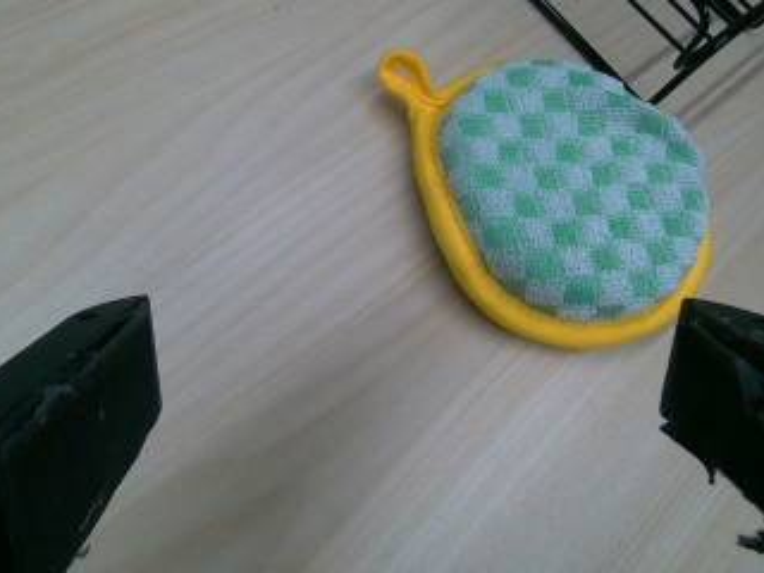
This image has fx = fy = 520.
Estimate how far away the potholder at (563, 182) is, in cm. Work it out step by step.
Real span ~ 11.4 cm
Edge pixels: (521, 62), (618, 339)
Apparent span = sqrt((618 - 521)**2 + (339 - 62)**2) = 293 px
Depth = focal length * real span / apparent span = 520 * 11.4 / 293 = 20.2 cm
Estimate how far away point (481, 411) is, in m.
0.18
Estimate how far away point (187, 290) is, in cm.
17.7
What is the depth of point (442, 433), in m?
0.18
